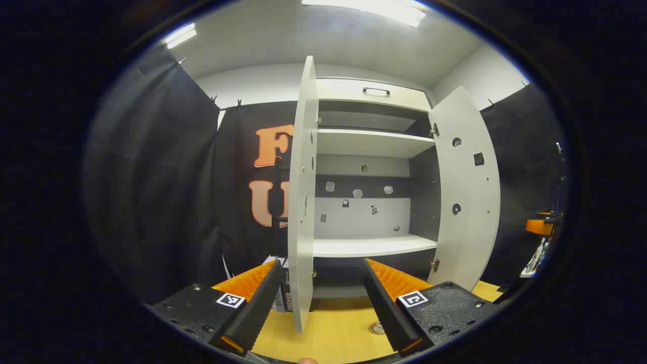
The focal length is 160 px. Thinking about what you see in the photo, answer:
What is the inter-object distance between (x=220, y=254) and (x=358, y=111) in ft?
3.889

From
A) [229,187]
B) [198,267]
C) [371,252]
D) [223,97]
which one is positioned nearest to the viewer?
[371,252]

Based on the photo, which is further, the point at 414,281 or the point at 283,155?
the point at 283,155

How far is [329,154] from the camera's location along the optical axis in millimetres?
786

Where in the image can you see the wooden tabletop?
[328, 333]

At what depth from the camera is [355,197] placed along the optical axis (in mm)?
769

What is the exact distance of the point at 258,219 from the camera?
0.899 meters

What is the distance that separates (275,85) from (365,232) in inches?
62.78

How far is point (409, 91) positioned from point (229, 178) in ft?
3.773

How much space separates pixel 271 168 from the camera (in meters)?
0.935

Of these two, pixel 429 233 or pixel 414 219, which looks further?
pixel 414 219

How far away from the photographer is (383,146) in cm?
63.5

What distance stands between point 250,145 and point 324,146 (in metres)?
0.568

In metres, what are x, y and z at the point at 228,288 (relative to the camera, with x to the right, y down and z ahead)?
(-0.067, 0.085, 0.077)

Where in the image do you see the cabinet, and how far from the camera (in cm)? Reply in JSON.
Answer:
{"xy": [371, 146], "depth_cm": 65.2}

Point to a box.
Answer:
(280,298)

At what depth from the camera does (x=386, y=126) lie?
763 mm

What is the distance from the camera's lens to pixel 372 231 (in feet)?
2.469

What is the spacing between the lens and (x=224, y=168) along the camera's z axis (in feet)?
2.925

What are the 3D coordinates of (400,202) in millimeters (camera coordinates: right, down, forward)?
(402, 110, 764)
